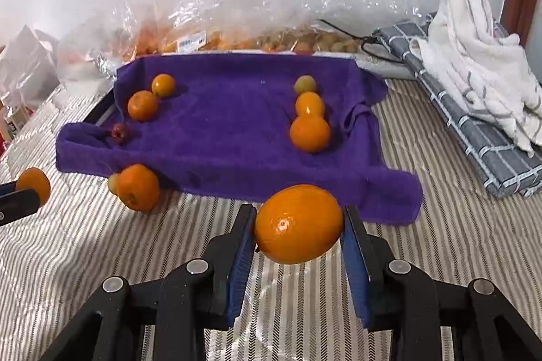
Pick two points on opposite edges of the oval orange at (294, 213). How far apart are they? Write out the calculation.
Real size ≈ 3.0 cm
Opposite edges: (286, 188), (310, 260)
Size in the image = sqrt((310 - 286)^2 + (260 - 188)^2) = 76 px
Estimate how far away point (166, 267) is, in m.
0.19
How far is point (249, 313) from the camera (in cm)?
17.0
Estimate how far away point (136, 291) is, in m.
0.07
